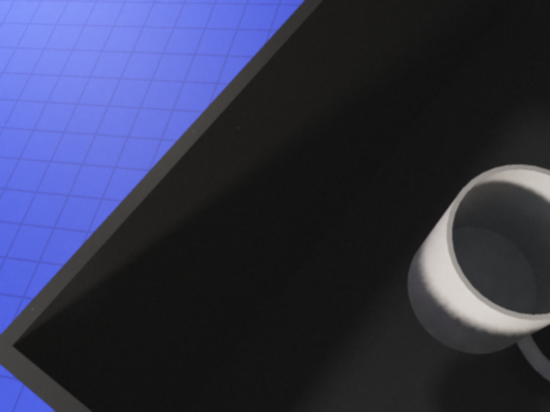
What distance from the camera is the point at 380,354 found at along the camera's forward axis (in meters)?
0.653

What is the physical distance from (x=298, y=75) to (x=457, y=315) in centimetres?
20.1

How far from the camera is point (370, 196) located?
28.89 inches

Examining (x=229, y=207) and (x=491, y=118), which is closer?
(x=229, y=207)

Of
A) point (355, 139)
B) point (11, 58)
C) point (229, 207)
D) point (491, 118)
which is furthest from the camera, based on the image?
point (11, 58)

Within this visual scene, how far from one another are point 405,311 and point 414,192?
0.367ft

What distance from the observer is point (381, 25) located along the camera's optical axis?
0.643 meters

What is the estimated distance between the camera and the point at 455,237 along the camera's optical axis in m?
0.571

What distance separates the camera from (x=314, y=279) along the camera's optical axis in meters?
0.702

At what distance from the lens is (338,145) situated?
2.201ft

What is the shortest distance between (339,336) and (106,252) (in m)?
0.237

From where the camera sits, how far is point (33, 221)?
810 millimetres

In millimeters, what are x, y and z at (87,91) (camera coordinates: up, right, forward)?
(121, -197, 891)

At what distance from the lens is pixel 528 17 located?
80.2 cm

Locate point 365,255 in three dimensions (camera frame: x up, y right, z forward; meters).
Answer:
(-0.041, 0.075, 0.703)

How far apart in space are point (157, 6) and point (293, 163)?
39.0 centimetres

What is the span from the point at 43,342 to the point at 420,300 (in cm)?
23.1

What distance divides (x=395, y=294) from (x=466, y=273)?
0.122 meters

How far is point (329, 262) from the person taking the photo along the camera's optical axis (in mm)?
708

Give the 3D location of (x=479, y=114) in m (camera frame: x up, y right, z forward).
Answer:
(0.081, 0.182, 0.754)

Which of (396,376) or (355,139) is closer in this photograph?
(396,376)

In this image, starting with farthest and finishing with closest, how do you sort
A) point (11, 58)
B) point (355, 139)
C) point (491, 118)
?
point (11, 58), point (491, 118), point (355, 139)
